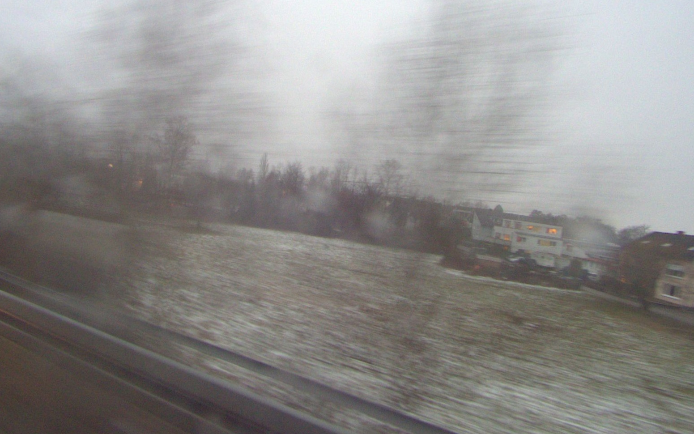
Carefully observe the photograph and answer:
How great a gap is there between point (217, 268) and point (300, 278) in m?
2.85

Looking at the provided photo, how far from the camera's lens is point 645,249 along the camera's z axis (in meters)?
55.0

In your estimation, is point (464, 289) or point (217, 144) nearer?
point (217, 144)

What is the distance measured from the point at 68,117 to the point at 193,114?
6.15m

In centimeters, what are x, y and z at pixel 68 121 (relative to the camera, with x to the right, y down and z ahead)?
(-732, -242, 1128)

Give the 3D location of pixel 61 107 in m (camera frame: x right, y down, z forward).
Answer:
(-7.43, -2.75, 11.18)

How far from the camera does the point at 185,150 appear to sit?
24.2 ft

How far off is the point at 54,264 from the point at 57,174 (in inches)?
452

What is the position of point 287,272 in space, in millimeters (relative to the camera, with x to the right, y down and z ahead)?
(-1448, 1305, 10637)

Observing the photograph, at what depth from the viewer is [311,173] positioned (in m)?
7.97

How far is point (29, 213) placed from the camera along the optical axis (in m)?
9.72

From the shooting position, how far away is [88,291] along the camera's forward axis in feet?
37.1

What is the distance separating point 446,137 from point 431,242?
2.20 m

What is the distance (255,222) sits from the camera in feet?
32.5

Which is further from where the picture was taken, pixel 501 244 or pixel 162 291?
pixel 501 244

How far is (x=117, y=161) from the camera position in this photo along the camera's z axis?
803 cm

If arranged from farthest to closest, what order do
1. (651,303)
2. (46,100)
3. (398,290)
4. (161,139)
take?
(651,303) > (46,100) > (398,290) > (161,139)

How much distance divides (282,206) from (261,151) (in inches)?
99.3

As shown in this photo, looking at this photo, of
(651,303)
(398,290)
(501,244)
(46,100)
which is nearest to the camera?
(398,290)

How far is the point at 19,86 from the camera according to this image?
11.0 meters

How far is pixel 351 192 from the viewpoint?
9.56 m

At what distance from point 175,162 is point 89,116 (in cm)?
248

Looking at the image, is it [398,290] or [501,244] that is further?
[501,244]
